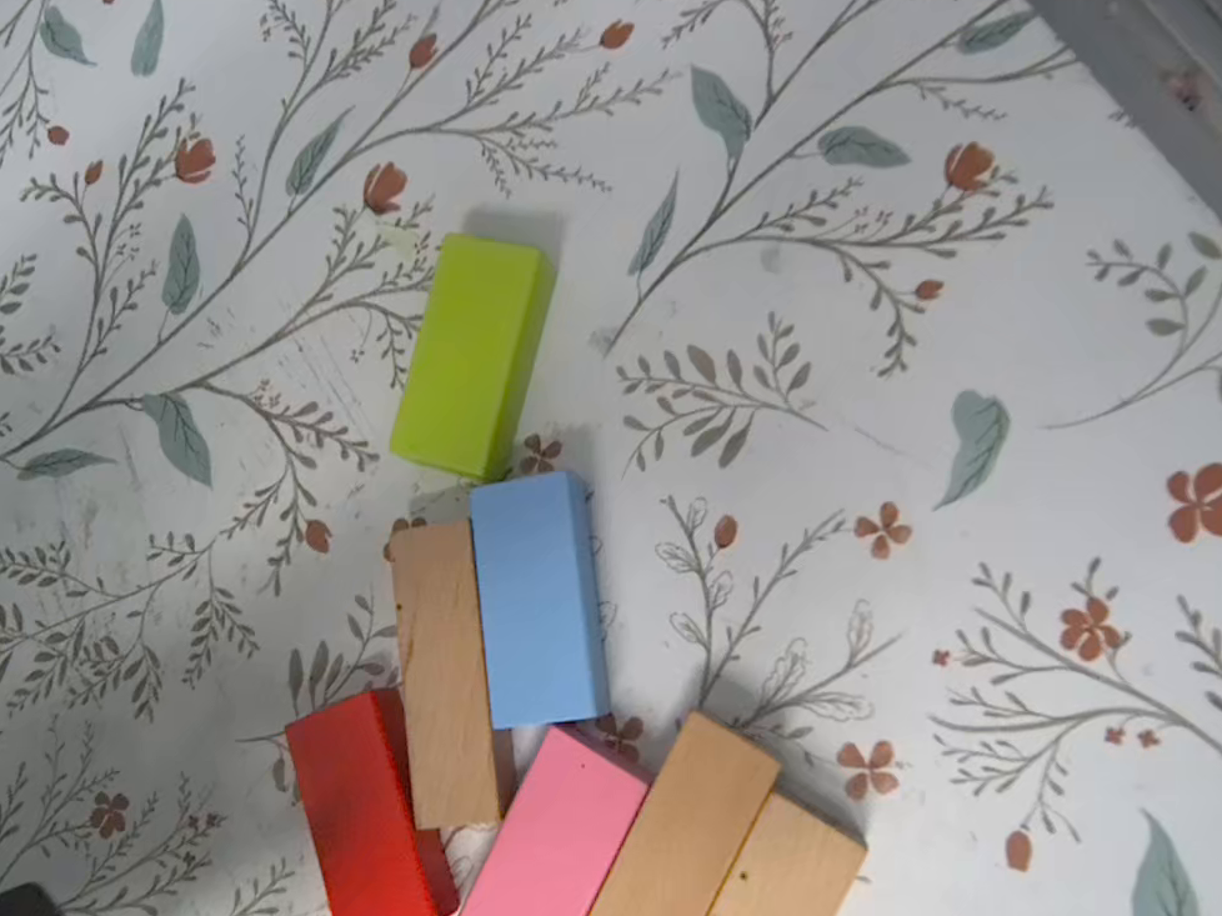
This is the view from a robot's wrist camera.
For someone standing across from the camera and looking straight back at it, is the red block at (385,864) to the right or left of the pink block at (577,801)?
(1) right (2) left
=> 1
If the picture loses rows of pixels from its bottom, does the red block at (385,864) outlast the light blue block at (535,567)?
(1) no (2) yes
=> 1
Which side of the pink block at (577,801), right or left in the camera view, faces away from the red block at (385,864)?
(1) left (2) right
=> 2
